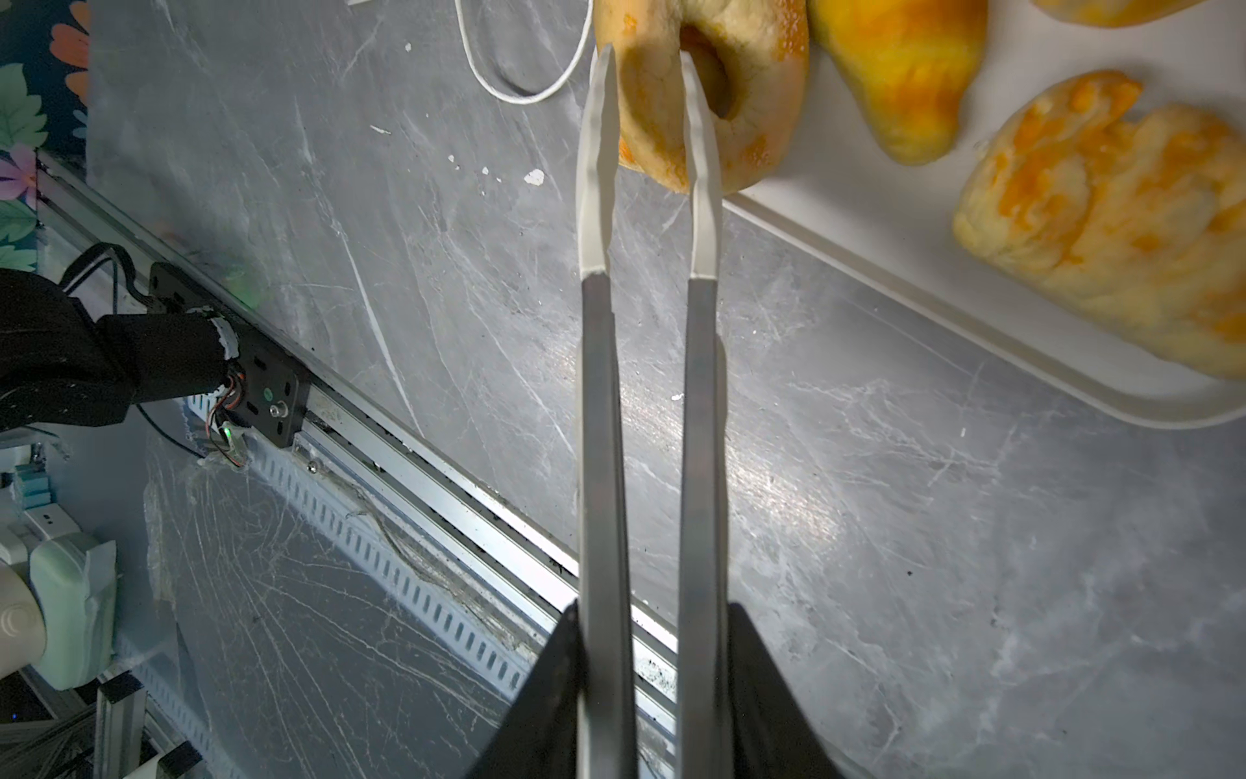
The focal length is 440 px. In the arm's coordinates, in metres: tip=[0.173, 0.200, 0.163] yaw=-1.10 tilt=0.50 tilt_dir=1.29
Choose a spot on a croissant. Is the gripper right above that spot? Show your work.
Croissant: at (906, 50)
Going straight down, the gripper lands at: (646, 626)
Gap right in the picture ≈ 0.056 m
Gap up in the picture ≈ 0.151 m
Picture right, in the arm's axes = (cos(yaw), sin(yaw)) = (cos(-1.10), sin(-1.10)) = (0.454, -0.891)
Picture up, in the arm's axes = (-sin(yaw), cos(yaw)) = (0.891, 0.454)
Move = gap right · picture right + gap up · picture up = 0.056 · (0.454, -0.891) + 0.151 · (0.891, 0.454) = (0.160, 0.019) m
New position = tip + move = (0.173, 0.200) + (0.160, 0.019) = (0.333, 0.219) m
Length of the move = √(0.160² + 0.019²) = 0.161 m
Lined up (within 0.02 m)? 0.161 ≥ 0.02, so no
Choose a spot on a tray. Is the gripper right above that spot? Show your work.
Tray: at (863, 209)
Going straight down, the gripper lands at: (646, 626)
Gap right in the picture ≈ 0.046 m
Gap up in the picture ≈ 0.107 m
Picture right, in the arm's axes = (cos(yaw), sin(yaw)) = (cos(-1.10), sin(-1.10)) = (0.454, -0.891)
Picture up, in the arm's axes = (-sin(yaw), cos(yaw)) = (0.891, 0.454)
Move = gap right · picture right + gap up · picture up = 0.046 · (0.454, -0.891) + 0.107 · (0.891, 0.454) = (0.116, 0.008) m
New position = tip + move = (0.173, 0.200) + (0.116, 0.008) = (0.289, 0.208) m
Length of the move = √(0.116² + 0.008²) = 0.116 m
Lined up (within 0.02 m)? 0.116 ≥ 0.02, so no
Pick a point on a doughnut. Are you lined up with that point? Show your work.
Doughnut: at (746, 39)
Going straight down, the gripper lands at: (646, 626)
Gap right in the picture ≈ 0.001 m
Gap up in the picture ≈ 0.156 m
Picture right, in the arm's axes = (cos(yaw), sin(yaw)) = (cos(-1.10), sin(-1.10)) = (0.454, -0.891)
Picture up, in the arm's axes = (-sin(yaw), cos(yaw)) = (0.891, 0.454)
Move = gap right · picture right + gap up · picture up = 0.001 · (0.454, -0.891) + 0.156 · (0.891, 0.454) = (0.139, 0.070) m
New position = tip + move = (0.173, 0.200) + (0.139, 0.070) = (0.312, 0.270) m
Length of the move = √(0.139² + 0.070²) = 0.156 m
Lined up (within 0.02 m)? 0.156 ≥ 0.02, so no
